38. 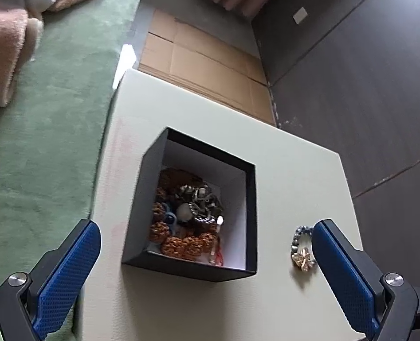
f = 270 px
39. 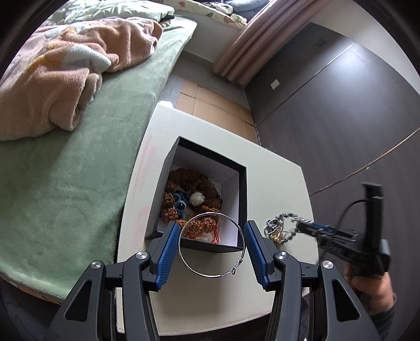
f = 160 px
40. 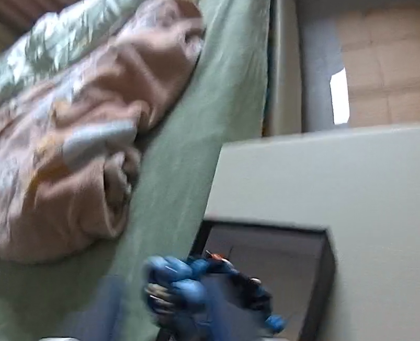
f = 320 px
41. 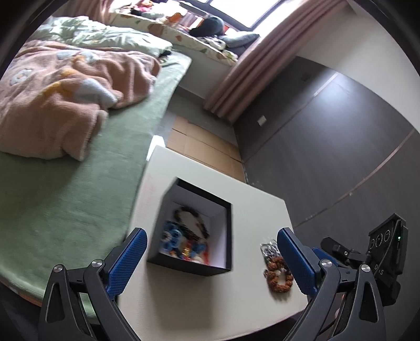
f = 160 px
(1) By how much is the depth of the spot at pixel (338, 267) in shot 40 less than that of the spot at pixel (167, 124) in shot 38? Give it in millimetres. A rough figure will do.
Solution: 78 mm
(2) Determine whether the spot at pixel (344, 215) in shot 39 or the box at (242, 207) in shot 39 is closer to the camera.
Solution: the box at (242, 207) in shot 39
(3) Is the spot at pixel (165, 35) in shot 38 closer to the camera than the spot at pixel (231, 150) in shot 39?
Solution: nope
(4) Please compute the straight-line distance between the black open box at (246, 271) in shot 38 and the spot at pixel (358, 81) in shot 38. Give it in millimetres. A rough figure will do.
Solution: 943 mm
